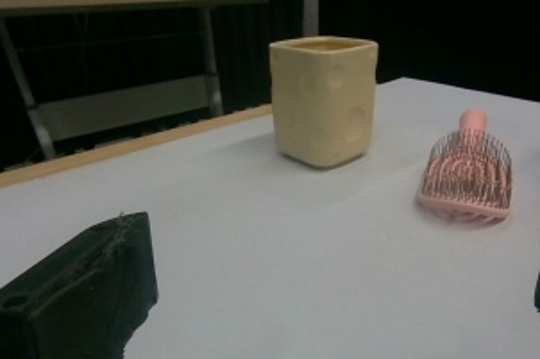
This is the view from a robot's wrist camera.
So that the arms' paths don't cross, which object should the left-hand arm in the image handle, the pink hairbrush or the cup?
the cup

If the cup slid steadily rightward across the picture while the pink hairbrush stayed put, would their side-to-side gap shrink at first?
yes

